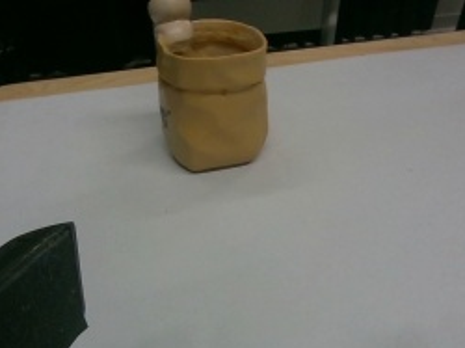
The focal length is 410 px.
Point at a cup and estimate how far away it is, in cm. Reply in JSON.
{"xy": [212, 66], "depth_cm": 22.7}
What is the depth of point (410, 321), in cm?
18.8
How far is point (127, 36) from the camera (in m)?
1.610
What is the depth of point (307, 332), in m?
0.184
